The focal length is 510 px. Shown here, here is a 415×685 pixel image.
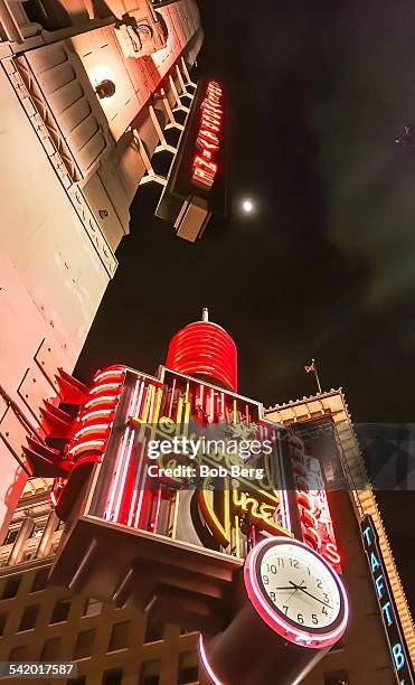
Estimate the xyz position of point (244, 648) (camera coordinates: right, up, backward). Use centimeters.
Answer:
(51, -422, -706)

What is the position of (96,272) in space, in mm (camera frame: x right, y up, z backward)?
(-2807, 1772, -12969)

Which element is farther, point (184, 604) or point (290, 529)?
point (290, 529)

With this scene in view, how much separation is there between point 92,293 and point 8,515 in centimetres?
584

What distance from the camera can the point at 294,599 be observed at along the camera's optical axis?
726 cm

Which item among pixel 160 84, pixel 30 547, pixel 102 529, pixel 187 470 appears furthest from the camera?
pixel 30 547

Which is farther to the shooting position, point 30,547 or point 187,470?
point 30,547

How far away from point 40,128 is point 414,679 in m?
21.7

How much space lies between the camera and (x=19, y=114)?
36.3ft

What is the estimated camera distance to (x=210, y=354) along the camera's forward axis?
1377 cm

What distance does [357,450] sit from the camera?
123 feet

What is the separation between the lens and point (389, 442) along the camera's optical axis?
107 feet

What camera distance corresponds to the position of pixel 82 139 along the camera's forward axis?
13625 mm

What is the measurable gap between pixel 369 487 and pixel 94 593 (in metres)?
31.1

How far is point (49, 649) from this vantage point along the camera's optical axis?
32656 mm

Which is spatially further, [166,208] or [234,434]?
[166,208]

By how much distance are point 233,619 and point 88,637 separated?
3001 cm

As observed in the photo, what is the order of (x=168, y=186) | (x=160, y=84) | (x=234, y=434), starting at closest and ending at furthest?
(x=234, y=434) < (x=168, y=186) < (x=160, y=84)

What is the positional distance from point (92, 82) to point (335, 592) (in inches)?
578

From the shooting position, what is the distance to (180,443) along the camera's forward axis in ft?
30.9

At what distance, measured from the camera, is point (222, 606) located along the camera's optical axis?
7.90 m

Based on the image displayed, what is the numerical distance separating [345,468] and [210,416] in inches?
1155

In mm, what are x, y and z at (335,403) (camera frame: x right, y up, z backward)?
(9254, -4424, -37125)
